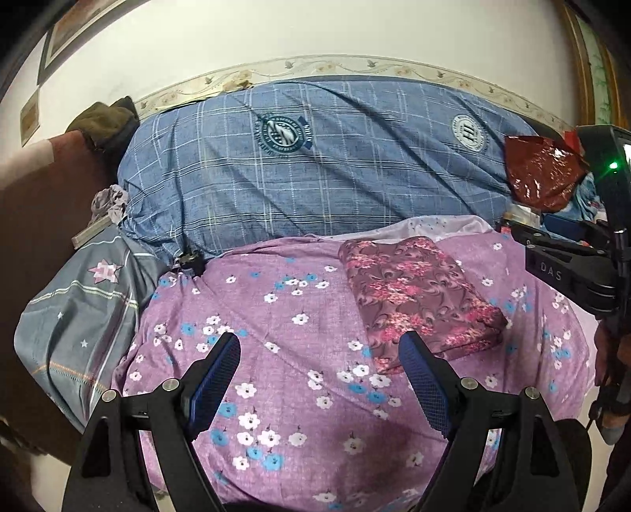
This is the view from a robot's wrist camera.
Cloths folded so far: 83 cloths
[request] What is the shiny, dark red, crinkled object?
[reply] It looks like a plastic bag or wrapper.
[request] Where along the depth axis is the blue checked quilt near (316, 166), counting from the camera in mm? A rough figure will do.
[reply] 572 millimeters.
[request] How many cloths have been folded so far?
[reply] 83 cloths have been folded so far.
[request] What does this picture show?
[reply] It shows a robot-style gripper in front of a piece of furniture draped with patterned fabrics.
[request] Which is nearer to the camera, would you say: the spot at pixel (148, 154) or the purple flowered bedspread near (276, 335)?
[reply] The purple flowered bedspread near (276, 335).
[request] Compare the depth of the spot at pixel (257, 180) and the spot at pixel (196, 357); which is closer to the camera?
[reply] The spot at pixel (196, 357).
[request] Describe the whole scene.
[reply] A sofa or bed against a pale wall is covered with a blue checked cloth and a purple flowered cloth, with a dark floral cloth lying on top. A grey-green fabric item sits on the left and a shiny dark red package rests on the right. Two black gripper jaws reach in from the bottom, and another black device is held by a hand at the right edge.
